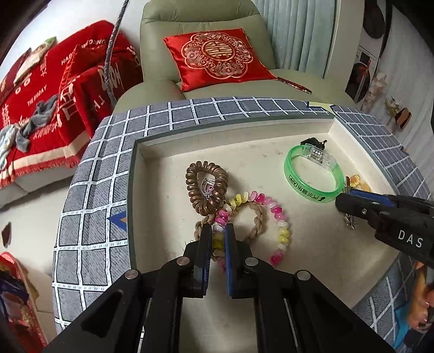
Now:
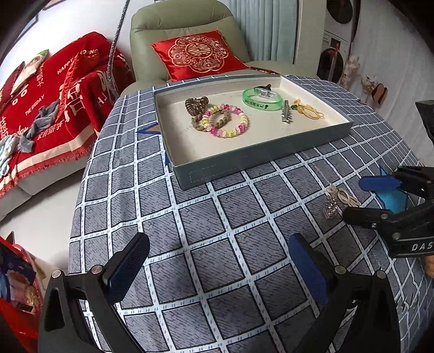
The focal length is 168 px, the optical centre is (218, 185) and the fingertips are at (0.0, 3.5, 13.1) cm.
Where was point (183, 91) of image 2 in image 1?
[188, 137]
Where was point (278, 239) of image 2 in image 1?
out of view
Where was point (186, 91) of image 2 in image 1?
[193, 138]
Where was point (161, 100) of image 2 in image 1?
[150, 151]
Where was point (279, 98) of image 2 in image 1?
[338, 171]
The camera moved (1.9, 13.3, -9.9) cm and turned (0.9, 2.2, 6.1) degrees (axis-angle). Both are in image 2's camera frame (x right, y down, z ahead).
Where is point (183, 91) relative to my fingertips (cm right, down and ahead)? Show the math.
In image 1: (188, 137)
Lens distortion: too large to triangulate
Depth ≈ 27.4 cm
Right of the camera ≈ -6.7 cm
Down from the camera ≈ -17.7 cm
From the fingertips = (right, down, depth) - fingertips = (-6.7, -17.7, 27.4) - (0.0, 3.5, 13.1) = (-6.7, -21.2, 14.3) cm
Would the fingertips close on that exact spot? no
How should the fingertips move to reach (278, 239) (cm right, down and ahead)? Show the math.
In image 1: out of view, so can't triangulate
Depth ≈ 13.4 cm
Right of the camera ≈ 5.2 cm
Down from the camera ≈ 4.7 cm
From the fingertips = (right, down, depth) - fingertips = (5.2, 4.7, 13.4) - (0.0, 3.5, 13.1) = (5.2, 1.2, 0.3) cm
Would the fingertips close on that exact spot? no
